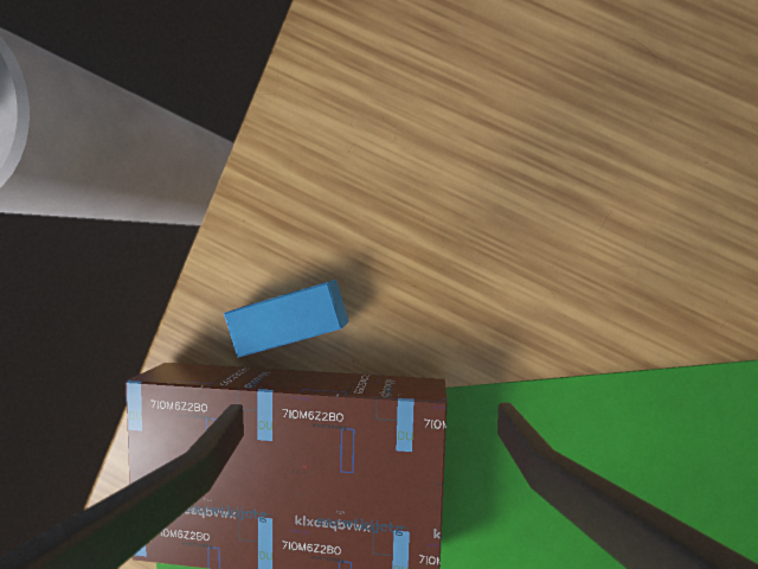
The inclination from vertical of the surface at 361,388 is 0 degrees.
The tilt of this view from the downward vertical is 9 degrees.
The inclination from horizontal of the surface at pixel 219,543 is 0 degrees.
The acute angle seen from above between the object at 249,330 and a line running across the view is 17 degrees.
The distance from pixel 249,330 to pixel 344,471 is 73 mm.
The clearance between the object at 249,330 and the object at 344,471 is 9 mm.
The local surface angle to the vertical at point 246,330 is 90 degrees.
